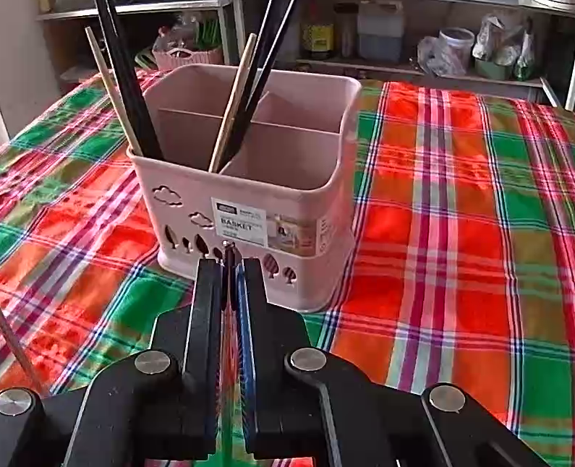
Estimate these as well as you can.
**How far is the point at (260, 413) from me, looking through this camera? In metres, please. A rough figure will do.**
It's roughly 0.07 metres from the lens.

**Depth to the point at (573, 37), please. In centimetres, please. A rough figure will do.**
111 centimetres or so.

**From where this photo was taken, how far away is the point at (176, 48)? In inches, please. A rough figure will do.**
Close to 49 inches.

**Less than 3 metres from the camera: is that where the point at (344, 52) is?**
yes

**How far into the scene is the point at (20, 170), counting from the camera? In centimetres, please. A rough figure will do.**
Roughly 46 centimetres.

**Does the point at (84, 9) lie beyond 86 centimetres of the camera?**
yes

